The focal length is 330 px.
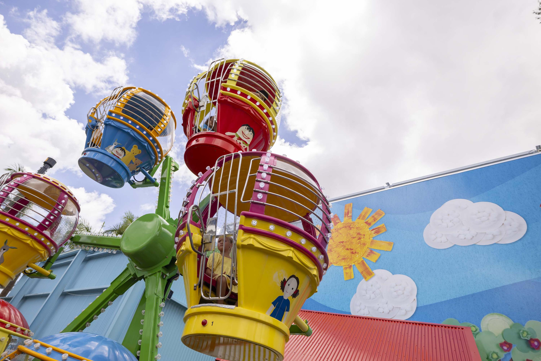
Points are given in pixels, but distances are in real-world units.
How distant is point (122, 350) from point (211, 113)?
3.56 m

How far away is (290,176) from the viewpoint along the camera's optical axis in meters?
3.98

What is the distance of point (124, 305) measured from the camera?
972 centimetres

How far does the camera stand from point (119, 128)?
643cm

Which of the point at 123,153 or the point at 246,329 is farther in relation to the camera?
the point at 123,153

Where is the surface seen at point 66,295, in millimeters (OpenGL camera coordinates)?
(-7627, -4302, -12414)

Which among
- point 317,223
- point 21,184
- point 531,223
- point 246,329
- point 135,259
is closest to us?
point 246,329

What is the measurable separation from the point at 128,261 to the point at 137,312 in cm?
552

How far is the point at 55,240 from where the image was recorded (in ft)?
20.0

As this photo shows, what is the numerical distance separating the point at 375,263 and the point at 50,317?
12.7 m

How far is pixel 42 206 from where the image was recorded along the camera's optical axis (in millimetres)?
6043

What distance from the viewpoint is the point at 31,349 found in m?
3.07

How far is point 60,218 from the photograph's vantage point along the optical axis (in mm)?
6121

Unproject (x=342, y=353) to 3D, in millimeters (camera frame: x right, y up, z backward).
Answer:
(1945, -4644, -8930)

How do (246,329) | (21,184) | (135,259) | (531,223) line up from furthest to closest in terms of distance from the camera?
(531,223)
(21,184)
(135,259)
(246,329)

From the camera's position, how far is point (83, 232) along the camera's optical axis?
16.2 m

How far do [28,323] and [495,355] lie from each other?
15.8 meters

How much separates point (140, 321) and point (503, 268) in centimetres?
1179

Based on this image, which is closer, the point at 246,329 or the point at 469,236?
the point at 246,329

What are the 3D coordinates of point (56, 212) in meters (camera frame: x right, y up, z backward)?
(-3.88, -0.59, -6.02)

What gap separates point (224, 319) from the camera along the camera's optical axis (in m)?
3.00

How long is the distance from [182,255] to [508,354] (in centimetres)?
1128

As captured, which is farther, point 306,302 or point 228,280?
point 306,302
